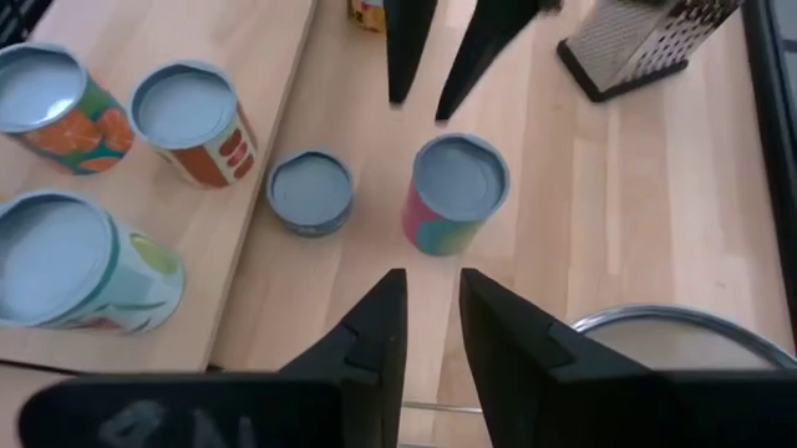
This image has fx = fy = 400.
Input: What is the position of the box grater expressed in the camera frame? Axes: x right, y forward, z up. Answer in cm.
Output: (20.8, 34.3, 15.8)
